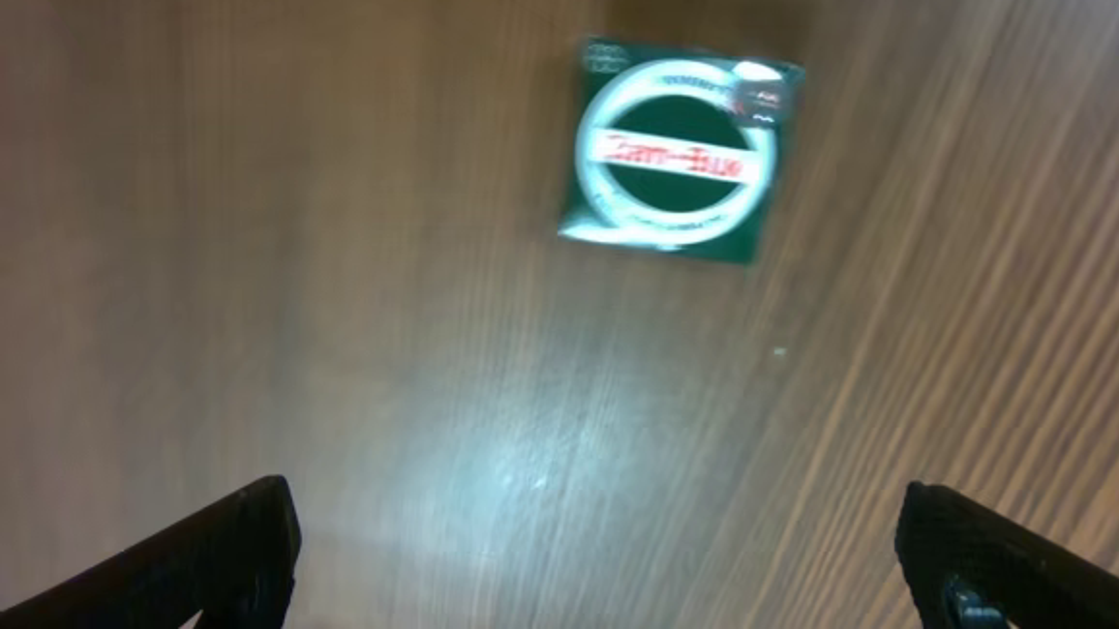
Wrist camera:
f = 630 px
Planning a pinch grasp: is the dark green ointment box at (686,109) narrower than the 1 inch finger gap? Reply YES or NO.
NO
How far does the dark green ointment box at (686,109) lie from the point of view of this shot?
about 7.3 inches
